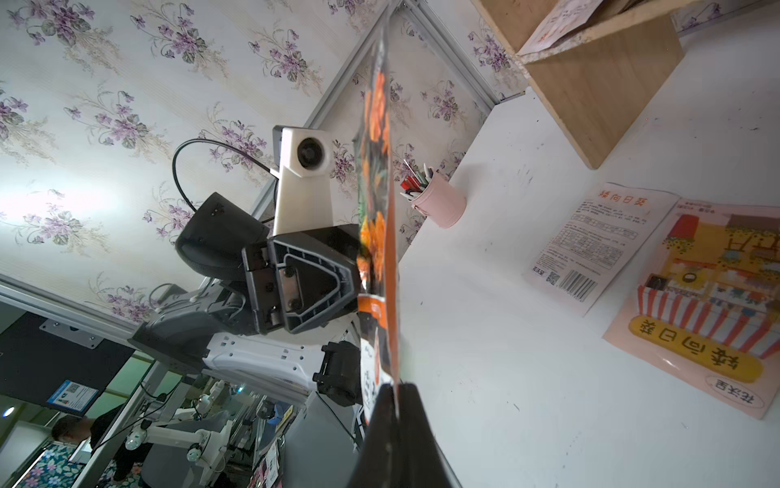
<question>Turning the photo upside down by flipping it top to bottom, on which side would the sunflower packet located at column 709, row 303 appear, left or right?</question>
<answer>Right</answer>
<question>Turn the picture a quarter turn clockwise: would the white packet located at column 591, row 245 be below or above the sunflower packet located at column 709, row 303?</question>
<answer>Above</answer>
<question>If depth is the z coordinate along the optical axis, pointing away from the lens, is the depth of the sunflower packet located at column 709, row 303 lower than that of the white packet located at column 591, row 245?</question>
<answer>Yes</answer>
